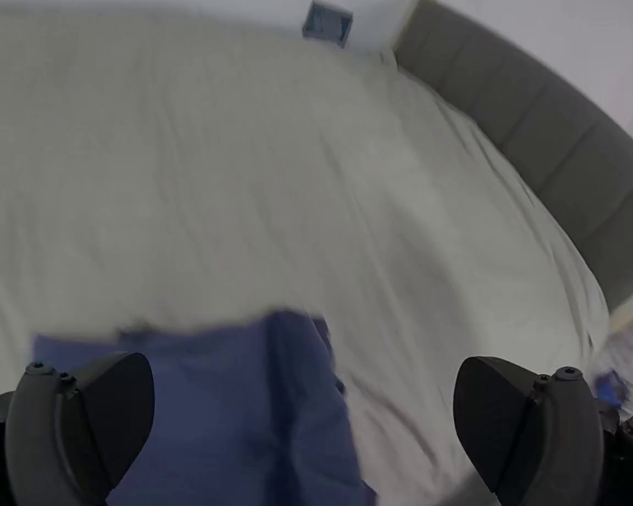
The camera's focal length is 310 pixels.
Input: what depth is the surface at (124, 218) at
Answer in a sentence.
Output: Relative to the camera, the surface at (124, 218) sits at a depth of 26.0 cm.
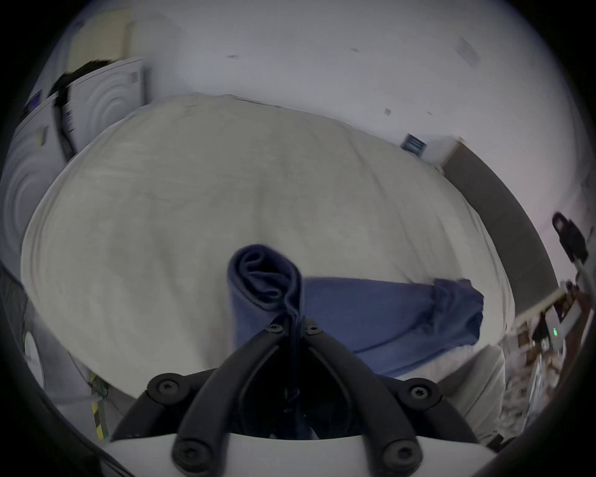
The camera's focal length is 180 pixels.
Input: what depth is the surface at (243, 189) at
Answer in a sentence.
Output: Relative to the camera, the surface at (243, 189) sits at a depth of 30.5 cm.
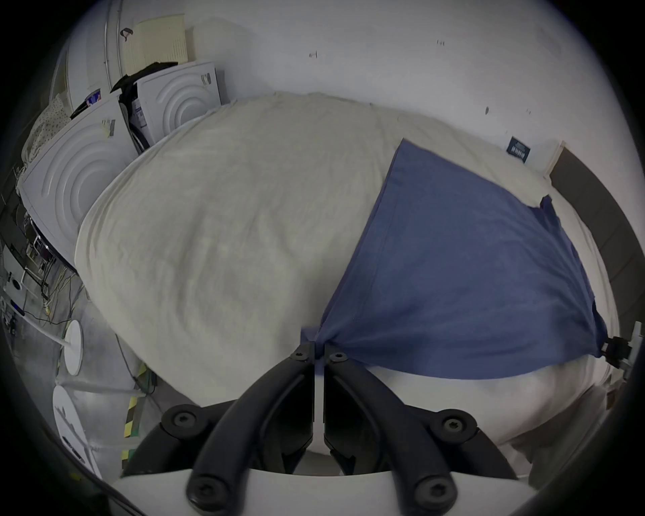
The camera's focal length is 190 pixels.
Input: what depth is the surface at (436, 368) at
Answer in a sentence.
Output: Relative to the camera, the surface at (436, 368) sits at a depth of 13.3 cm.
